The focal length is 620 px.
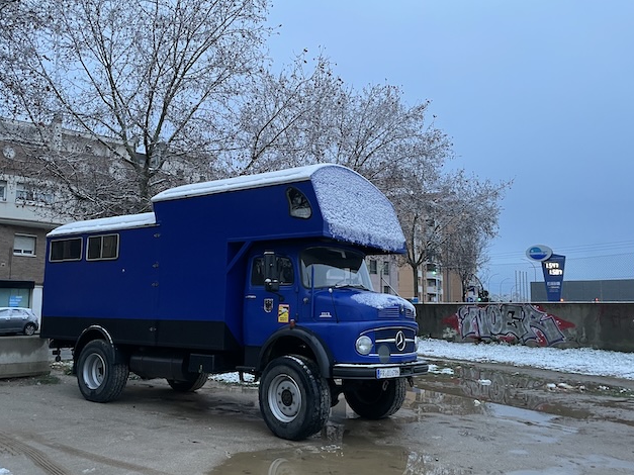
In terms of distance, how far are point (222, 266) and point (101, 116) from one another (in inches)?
306

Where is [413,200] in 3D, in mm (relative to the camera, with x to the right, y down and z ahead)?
(3799, -1463, 24604)

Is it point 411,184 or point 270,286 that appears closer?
point 270,286

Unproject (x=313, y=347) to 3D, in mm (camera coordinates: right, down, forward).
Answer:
(-40, 1417, 7979)

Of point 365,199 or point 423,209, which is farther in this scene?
point 423,209

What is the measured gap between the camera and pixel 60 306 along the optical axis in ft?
38.6

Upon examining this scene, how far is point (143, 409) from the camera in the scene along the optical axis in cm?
1021

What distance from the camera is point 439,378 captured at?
15395mm

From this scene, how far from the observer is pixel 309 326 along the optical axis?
8.25 meters

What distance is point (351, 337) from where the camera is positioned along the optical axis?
25.9ft

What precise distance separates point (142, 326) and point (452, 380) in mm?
8166

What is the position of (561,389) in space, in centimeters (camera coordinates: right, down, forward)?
(543, 338, 1392)

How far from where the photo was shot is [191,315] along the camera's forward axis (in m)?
9.44

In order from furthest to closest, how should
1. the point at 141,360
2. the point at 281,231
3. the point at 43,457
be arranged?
the point at 141,360, the point at 281,231, the point at 43,457

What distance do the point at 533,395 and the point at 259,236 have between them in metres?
7.54

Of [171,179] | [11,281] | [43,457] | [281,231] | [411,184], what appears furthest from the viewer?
[11,281]

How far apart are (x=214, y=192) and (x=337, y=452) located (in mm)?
4145

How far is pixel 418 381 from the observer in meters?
14.8

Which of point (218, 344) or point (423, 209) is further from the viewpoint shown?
point (423, 209)

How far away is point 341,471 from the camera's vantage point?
660 cm

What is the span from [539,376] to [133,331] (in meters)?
10.5

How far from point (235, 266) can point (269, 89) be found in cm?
1060

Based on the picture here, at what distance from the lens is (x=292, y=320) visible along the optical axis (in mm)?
8422
